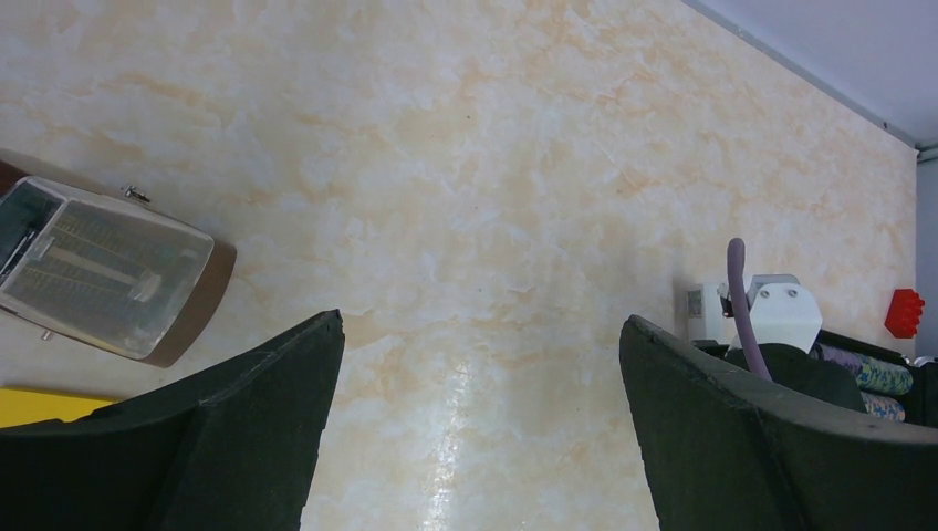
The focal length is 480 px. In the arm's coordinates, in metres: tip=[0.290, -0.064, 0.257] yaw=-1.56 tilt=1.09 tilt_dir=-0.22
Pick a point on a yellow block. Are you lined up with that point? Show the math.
Yellow block: pixel (28, 406)
Spot straight below the gripper: (347, 340)
Gap right in the picture ≈ -0.184 m
Gap up in the picture ≈ -0.042 m
Picture right, in the arm's axes = (cos(yaw), sin(yaw)) = (cos(-1.56), sin(-1.56)) = (0.011, -1.000)
Picture up, in the arm's axes = (-sin(yaw), cos(yaw)) = (1.000, 0.011)
Move = gap right · picture right + gap up · picture up = -0.184 · (0.011, -1.000) + (-0.042) · (1.000, 0.011) = (-0.044, 0.184) m
Goal = tip + move = (0.290, -0.064) + (-0.044, 0.184) = (0.246, 0.120) m
Length of the move = √((-0.044)² + 0.184²) = 0.189 m
Lined up (within 0.02 m)? 0.189 ≥ 0.02, so no
